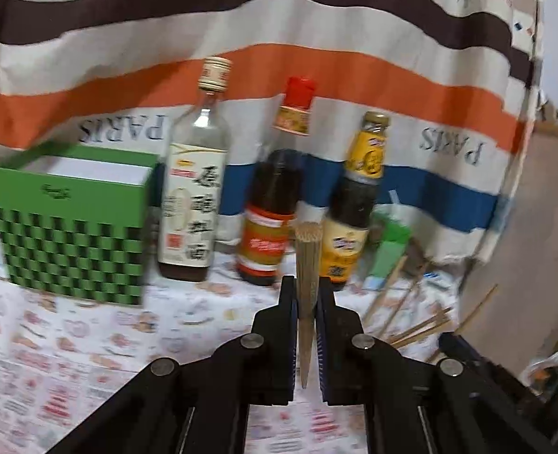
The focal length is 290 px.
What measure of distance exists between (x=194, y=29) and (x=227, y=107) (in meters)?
0.115

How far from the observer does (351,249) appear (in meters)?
0.369

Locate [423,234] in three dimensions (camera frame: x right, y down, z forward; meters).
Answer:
(0.221, 0.015, 0.406)

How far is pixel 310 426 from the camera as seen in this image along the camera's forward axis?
31.8 cm

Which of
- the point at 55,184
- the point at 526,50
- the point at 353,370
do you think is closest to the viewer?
the point at 353,370

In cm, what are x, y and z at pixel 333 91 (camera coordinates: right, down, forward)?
(6.5, -16.7, 32.3)

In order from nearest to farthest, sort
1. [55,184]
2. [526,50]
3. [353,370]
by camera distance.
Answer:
[353,370]
[55,184]
[526,50]

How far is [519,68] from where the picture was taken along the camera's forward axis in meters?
0.297

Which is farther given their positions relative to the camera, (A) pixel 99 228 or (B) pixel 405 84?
(B) pixel 405 84

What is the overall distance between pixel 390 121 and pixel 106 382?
20.01 inches

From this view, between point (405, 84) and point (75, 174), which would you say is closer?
point (75, 174)

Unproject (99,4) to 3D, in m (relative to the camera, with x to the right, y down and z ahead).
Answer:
(-0.184, -0.211, 0.178)

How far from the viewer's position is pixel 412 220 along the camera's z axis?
1.444ft

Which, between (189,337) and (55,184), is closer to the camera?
(55,184)

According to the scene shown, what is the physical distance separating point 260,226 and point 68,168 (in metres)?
0.225

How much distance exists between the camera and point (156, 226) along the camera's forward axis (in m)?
0.317

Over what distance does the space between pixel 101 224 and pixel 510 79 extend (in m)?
0.582

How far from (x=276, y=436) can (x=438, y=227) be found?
0.360 m

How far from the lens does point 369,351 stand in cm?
7.5

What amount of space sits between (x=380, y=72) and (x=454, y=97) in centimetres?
13.8

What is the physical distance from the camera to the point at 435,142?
15.23 inches

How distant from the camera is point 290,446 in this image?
0.284 m

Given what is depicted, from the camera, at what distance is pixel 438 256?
0.371m
